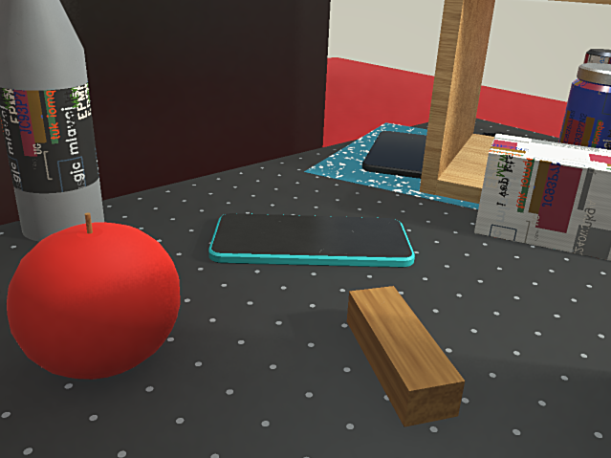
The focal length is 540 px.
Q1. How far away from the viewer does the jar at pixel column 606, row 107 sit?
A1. approx. 53.6 cm

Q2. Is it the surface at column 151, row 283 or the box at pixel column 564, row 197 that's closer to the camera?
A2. the surface at column 151, row 283

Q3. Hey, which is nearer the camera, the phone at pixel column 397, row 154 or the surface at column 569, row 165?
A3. the surface at column 569, row 165

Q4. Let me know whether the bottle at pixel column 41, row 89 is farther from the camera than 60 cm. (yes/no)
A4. no

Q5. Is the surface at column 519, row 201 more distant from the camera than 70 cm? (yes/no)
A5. no

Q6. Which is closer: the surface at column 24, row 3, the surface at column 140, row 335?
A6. the surface at column 140, row 335

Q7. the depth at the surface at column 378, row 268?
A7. approx. 40.0 cm

